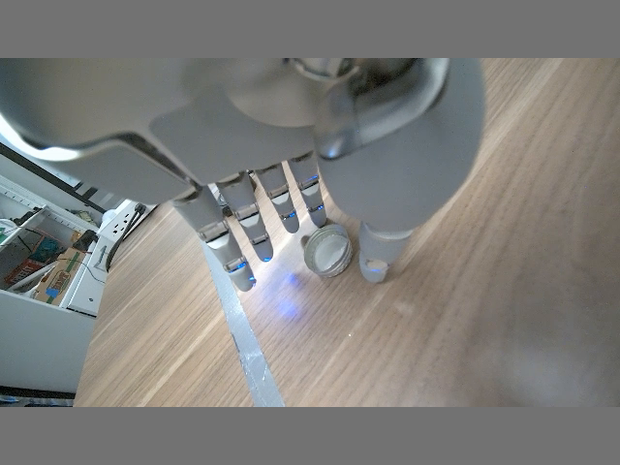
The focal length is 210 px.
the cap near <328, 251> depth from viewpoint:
17.9 centimeters
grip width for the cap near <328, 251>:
4.2 centimeters
